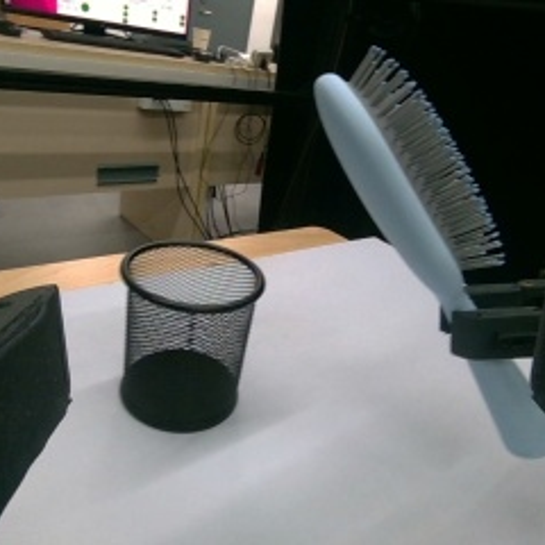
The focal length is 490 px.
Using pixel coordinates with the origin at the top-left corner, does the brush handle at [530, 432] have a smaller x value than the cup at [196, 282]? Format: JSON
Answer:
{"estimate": "no"}
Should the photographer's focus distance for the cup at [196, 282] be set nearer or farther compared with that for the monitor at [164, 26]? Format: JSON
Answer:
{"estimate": "nearer"}
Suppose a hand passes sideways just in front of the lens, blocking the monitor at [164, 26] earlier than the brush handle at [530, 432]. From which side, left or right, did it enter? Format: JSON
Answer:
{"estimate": "left"}
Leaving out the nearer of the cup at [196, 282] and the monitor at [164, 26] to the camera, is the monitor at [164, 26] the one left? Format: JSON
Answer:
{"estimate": "yes"}
